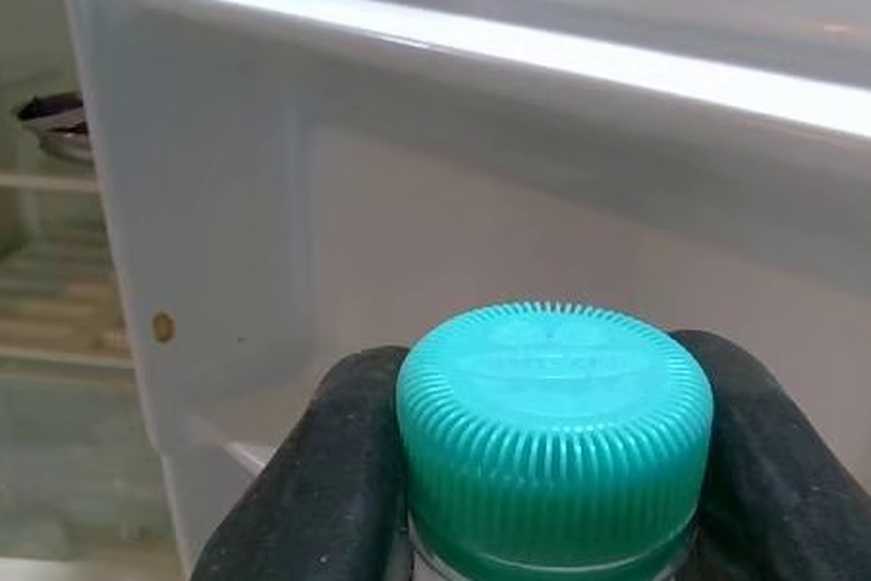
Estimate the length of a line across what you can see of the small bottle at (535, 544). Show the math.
Actual span: about 2.5 cm
Edges: (418, 545), (689, 543)
Span in the image = sqrt((689 - 418)^2 + (545 - 543)^2) = 271 px
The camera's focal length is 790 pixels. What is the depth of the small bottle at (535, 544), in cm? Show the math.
Distance = focal length * actual span / span in the image = 790 * 2.5 / 271 = 7.3 cm
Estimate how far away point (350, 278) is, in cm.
35.3
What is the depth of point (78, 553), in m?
0.757
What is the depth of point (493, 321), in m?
0.087
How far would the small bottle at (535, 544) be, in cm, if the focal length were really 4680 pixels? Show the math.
Distance = focal length * actual span / span in the image = 4680 * 2.5 / 271 = 43.2 cm
